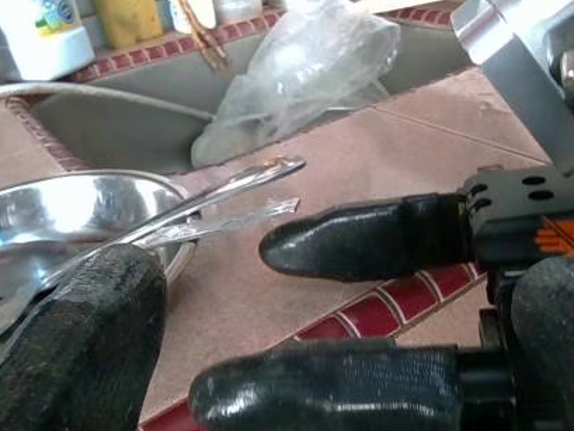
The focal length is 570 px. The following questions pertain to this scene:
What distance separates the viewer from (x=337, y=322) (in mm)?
200

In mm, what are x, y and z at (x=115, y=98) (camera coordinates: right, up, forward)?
(-176, 119, 592)

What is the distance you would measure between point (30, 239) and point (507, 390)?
22.0cm

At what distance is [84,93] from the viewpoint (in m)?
0.57

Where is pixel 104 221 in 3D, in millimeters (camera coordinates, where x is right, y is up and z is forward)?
(-85, -3, 264)

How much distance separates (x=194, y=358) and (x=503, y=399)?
11.2 centimetres

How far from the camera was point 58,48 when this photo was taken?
0.55 meters

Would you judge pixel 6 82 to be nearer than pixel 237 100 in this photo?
Yes

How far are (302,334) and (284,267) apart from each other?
0.03 meters

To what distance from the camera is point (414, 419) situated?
115mm

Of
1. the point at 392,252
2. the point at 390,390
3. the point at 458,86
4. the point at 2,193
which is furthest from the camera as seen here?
the point at 458,86

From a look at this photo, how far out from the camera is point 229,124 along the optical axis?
2.030 ft

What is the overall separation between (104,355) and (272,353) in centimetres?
5.8

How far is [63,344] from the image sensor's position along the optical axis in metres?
0.07

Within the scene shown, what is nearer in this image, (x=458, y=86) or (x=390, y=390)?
(x=390, y=390)

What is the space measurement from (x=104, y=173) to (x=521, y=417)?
8.52 inches

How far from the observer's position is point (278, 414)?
0.397ft

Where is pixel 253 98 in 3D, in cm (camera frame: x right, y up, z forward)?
(-3.7, 12.6, 62.0)

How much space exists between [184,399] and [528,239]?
0.373 feet

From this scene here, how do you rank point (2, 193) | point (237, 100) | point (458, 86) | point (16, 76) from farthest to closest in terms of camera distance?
point (237, 100)
point (16, 76)
point (458, 86)
point (2, 193)

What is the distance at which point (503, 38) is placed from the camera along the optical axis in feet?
0.38

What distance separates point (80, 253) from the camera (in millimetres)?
245

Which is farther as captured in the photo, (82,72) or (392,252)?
(82,72)
